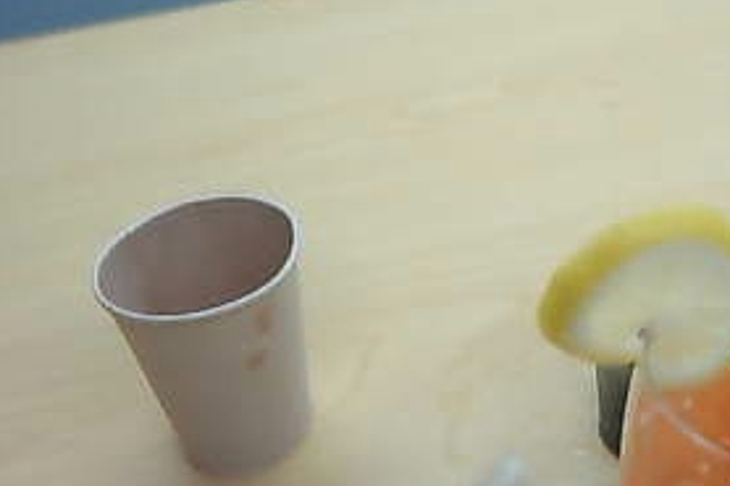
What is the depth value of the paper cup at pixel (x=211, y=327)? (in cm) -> The camera is 42.8 centimetres from the paper cup at pixel (x=211, y=327).
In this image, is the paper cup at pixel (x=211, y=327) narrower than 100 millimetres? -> yes
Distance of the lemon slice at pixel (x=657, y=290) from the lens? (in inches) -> It's about 9.7 inches away.
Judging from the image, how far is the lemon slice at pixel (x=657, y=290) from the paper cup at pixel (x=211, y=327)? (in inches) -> I get 9.1 inches.
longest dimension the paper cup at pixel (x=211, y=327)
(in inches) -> About 4.3 inches.
